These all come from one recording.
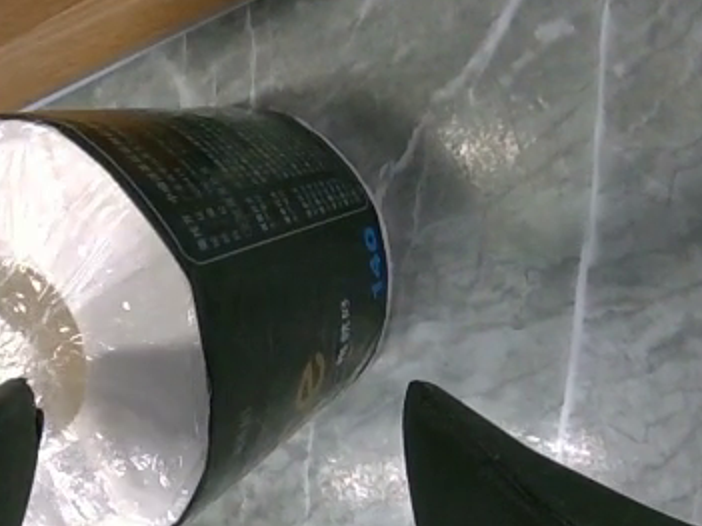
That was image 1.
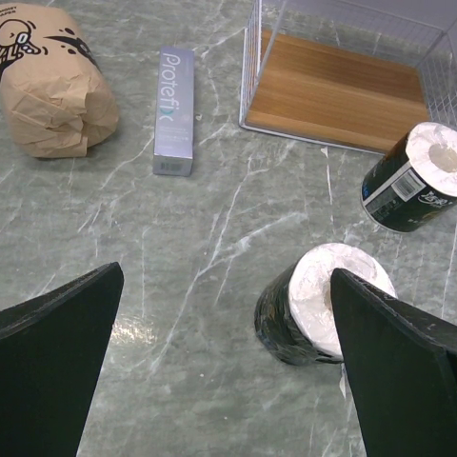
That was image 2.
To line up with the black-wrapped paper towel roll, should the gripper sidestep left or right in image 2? Right
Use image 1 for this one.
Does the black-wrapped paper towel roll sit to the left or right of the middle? Left
